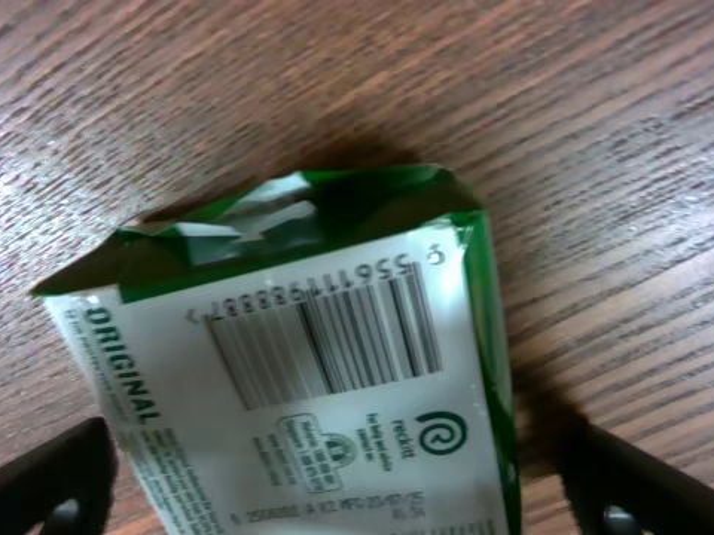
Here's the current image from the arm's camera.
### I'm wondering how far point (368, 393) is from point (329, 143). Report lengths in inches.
1.5 in

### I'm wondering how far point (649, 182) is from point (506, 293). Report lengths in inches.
1.1 in

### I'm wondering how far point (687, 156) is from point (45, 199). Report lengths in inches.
4.0 in

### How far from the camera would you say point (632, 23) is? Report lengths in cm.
6.6 cm

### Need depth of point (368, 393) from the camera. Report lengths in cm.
6.1 cm

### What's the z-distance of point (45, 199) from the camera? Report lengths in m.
0.078 m

